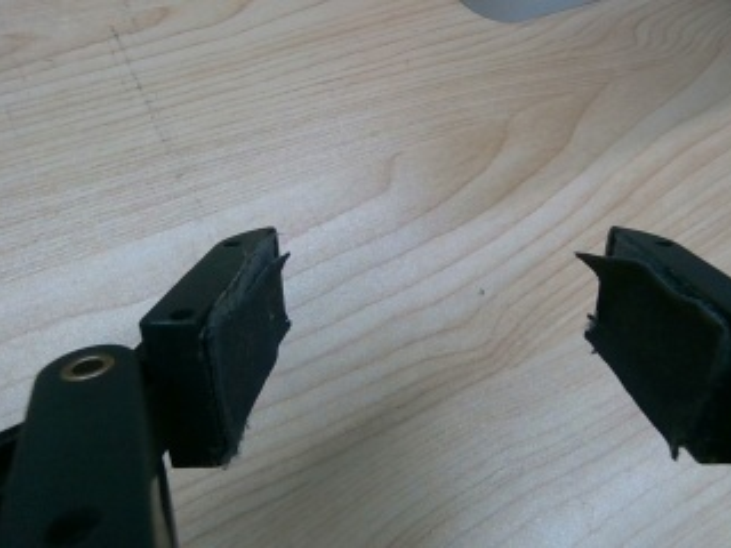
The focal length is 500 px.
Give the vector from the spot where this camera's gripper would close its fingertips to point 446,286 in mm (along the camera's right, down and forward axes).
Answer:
(12, 9, 53)

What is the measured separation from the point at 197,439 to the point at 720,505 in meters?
0.150

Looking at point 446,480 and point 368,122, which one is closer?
point 446,480

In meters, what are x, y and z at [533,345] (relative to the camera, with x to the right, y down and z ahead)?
(0.053, 0.023, 0.153)

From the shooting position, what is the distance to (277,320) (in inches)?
4.11

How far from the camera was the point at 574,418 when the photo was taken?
144mm

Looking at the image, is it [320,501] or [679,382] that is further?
[320,501]

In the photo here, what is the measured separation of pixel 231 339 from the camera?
0.261 ft

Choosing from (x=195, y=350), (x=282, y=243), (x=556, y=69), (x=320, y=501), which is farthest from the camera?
(x=556, y=69)

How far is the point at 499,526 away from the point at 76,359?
0.110 meters

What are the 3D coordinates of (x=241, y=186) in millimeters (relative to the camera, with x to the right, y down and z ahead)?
(-41, -29, 168)

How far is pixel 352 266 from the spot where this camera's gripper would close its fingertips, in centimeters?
5.6

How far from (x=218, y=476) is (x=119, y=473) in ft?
0.266

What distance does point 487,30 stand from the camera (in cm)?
21.6

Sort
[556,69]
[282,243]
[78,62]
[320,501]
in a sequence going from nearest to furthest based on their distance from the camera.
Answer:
[320,501] → [282,243] → [78,62] → [556,69]

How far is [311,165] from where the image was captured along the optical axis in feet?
0.573

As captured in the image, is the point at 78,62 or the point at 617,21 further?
the point at 617,21

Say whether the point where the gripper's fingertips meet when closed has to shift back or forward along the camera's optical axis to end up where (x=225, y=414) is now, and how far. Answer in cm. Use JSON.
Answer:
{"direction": "back", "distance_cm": 3.0}

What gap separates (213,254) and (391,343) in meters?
0.070

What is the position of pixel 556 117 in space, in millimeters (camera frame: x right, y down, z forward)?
(78, -64, 198)

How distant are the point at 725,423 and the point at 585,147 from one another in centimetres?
14.7

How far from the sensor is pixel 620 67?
0.216 metres

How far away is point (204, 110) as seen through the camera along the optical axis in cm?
18.0

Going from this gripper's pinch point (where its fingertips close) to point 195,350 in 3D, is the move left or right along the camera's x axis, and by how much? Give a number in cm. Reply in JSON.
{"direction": "left", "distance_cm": 3.8}

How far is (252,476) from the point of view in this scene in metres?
0.131

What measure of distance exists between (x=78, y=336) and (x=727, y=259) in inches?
8.63

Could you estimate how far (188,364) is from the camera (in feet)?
0.240
